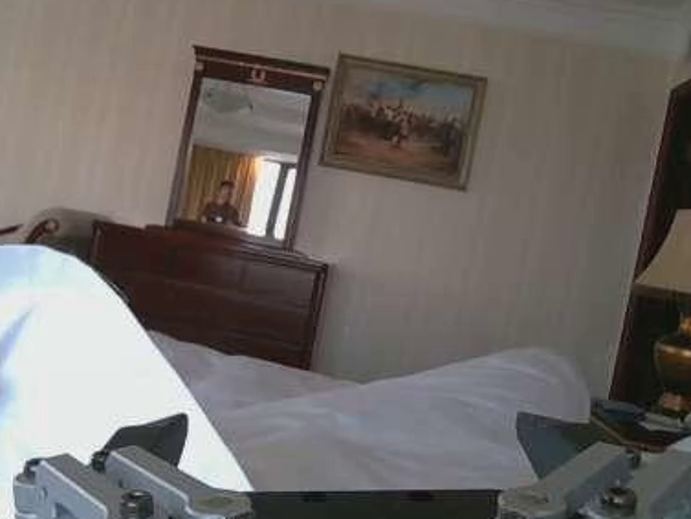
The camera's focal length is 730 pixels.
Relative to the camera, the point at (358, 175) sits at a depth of 3.787 metres.
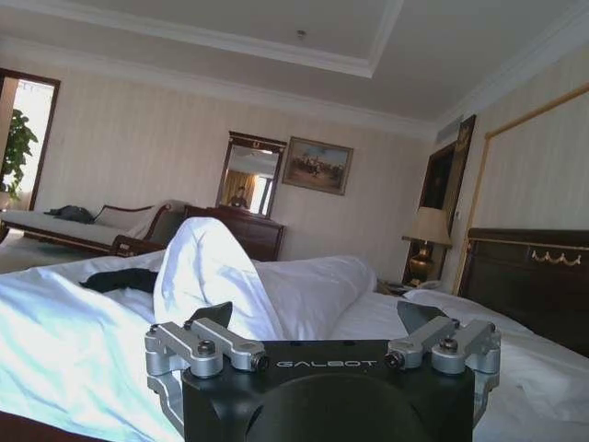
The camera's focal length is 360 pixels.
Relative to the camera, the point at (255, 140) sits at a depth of 4.376 metres.
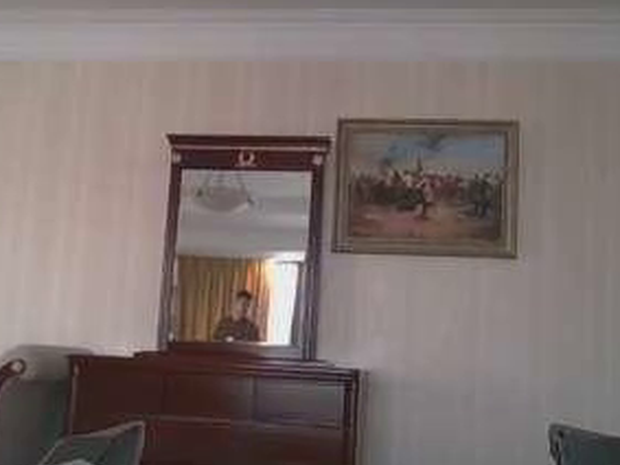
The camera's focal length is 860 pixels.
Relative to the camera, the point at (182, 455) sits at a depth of 3.216 metres.
